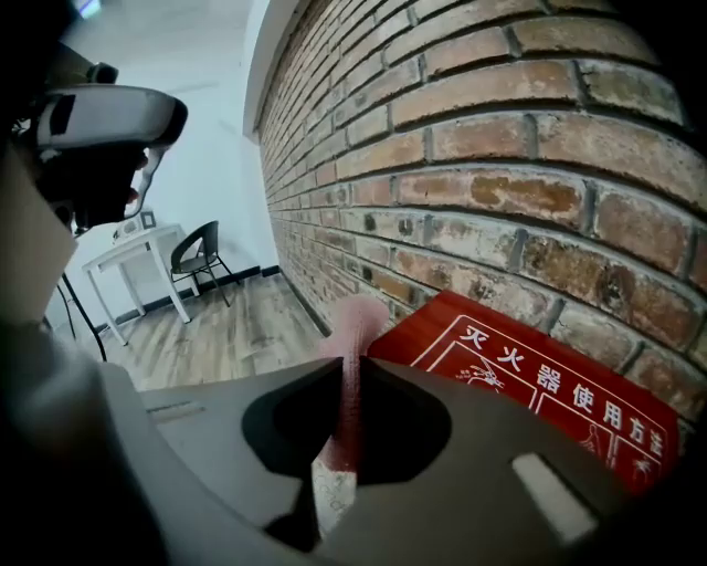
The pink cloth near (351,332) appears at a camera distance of 4.2 inches.
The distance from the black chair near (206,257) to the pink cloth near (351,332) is 60.1 inches.
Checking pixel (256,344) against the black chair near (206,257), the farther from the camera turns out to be the black chair near (206,257).
